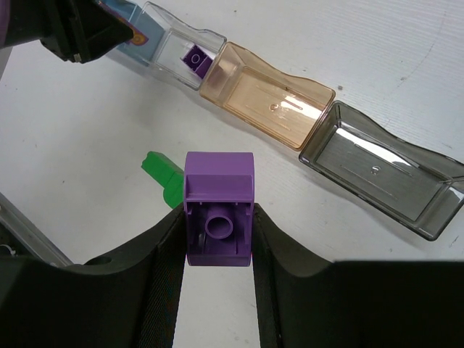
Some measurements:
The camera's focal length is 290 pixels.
- Ignore everything else; how wide is the purple lego at (218, 177)? A rough figure will do.
- 3 cm
- What's the z-distance of the green lego at (156, 164) from the camera? A rough figure will do.
- 44 cm
- camera to the purple lego at (218, 177) distance pls
A rough figure will do.
- 13 cm
